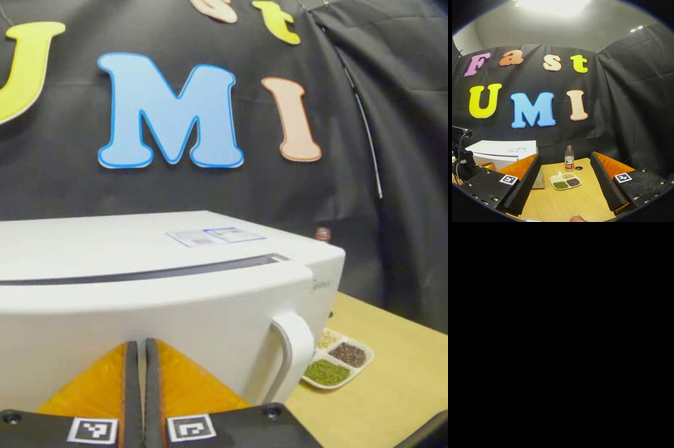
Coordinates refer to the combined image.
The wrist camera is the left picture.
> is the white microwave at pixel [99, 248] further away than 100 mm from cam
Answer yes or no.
Yes
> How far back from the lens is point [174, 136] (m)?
0.575 m
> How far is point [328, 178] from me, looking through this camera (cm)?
86.2 cm
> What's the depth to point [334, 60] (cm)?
99.8 cm
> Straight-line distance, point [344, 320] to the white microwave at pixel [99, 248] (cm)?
57.8 cm
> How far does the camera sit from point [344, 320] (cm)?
55.8 cm
